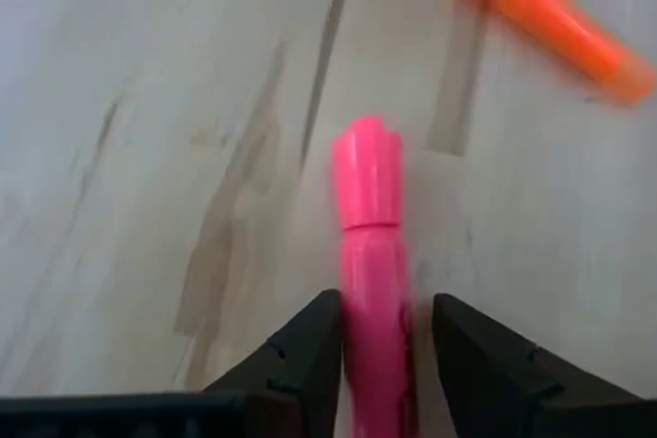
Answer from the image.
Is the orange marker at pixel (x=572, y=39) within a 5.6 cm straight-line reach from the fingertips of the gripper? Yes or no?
No

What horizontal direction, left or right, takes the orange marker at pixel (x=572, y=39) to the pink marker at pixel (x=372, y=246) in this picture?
left

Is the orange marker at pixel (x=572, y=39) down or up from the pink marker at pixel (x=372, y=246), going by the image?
up

